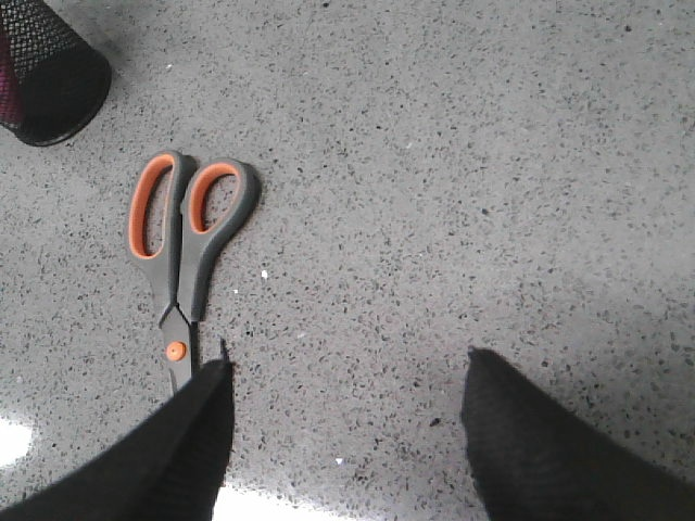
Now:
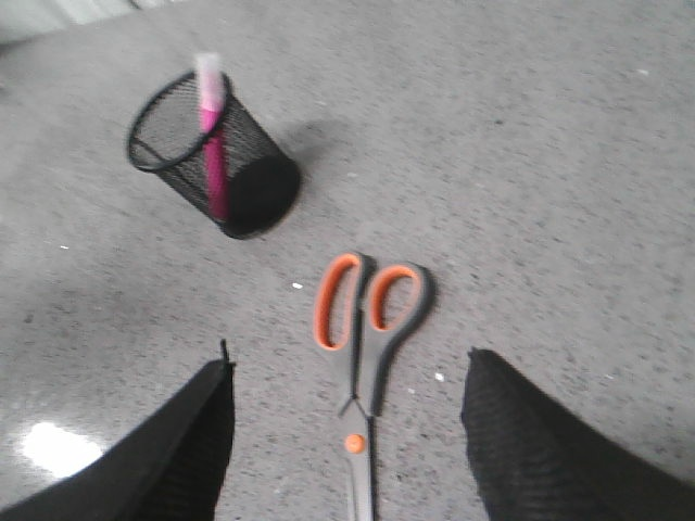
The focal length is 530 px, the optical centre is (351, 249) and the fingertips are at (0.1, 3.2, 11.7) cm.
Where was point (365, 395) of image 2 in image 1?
[186, 301]
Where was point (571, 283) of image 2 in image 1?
[390, 169]
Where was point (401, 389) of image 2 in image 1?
[225, 290]
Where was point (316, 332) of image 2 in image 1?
[132, 242]
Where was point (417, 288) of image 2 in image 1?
[240, 185]
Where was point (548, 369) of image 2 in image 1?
[366, 253]
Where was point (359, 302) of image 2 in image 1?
[179, 205]
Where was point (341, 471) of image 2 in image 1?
[164, 381]
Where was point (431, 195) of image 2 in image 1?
[256, 86]
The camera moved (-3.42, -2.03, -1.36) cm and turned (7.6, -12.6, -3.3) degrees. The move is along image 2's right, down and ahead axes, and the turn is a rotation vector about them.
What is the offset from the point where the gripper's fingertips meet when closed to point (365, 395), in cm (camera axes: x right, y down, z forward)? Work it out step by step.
In image 1: (186, 301)
Lens distortion: small
Corrected for the turn = (186, 301) rotated by (-7.6, 12.6, 3.3) degrees = (301, 364)
Parallax in x = 301 − 365 = -64 px
Pixels from centre = 301 − 351 = -50 px
Depth = (focal length × move right − pixels from centre × move ahead) / parallax = (530 × (-3.42) − (-50) × (-1.36)) / (-64) = (-1812.6 − 68) / (-64) = -1880.6 / (-64) = 29.4 cm
Right of the camera = (x − centre x) × depth / focal length = (365 − 351) × 29.4 / 530 = 0.8 cm
Down from the camera = (y − centre y) × depth / focal length = (395 − 249) × 29.4 / 530 = 8.1 cm
From the fingertips = (right, down, depth) − fingertips = (0.8, 8.1, 29.4) − (0.1, 3.2, 11.7) = (0.7, 4.9, 17.7) cm
Between the fingers? no
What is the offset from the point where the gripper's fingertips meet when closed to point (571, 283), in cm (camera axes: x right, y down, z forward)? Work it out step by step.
In image 1: (390, 169)
Lens distortion: small
Corrected for the turn = (390, 169) rotated by (-7.6, 12.6, 3.3) degrees = (513, 244)
Parallax in x = 513 − 571 = -58 px
Pixels from centre = 513 − 351 = 162 px
Depth = (focal length × move right − pixels from centre × move ahead) / parallax = (530 × (-3.42) − 162 × (-1.36)) / (-58) = (-1812.6 − (-220.32)) / (-58) = -1592.28 / (-58) = 27.5 cm
Right of the camera = (x − centre x) × depth / focal length = (571 − 351) × 27.5 / 530 = 11.4 cm
Down from the camera = (y − centre y) × depth / focal length = (283 − 249) × 27.5 / 530 = 1.8 cm
From the fingertips = (right, down, depth) − fingertips = (11.4, 1.8, 27.5) − (0.1, 3.2, 11.7) = (11.3, -1.4, 15.8) cm
Between the fingers? no
